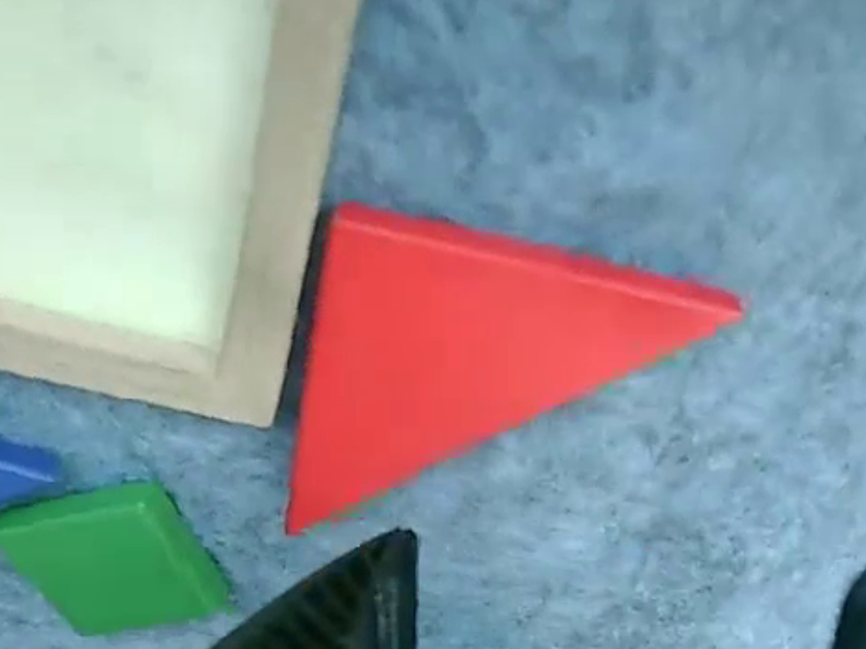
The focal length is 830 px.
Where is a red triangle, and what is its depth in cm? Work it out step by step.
Position in the image: (449, 343)
Opposite edges: (417, 217), (517, 424)
Size in the image = sqrt((517 - 417)**2 + (424 - 217)**2) = 230 px
Actual size ~ 4.1 cm
Distance = focal length * actual size / size in the image = 830 * 4.1 / 230 = 14.8 cm
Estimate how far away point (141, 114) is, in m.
0.12
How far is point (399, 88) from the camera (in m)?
0.12
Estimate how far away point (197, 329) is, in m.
0.14
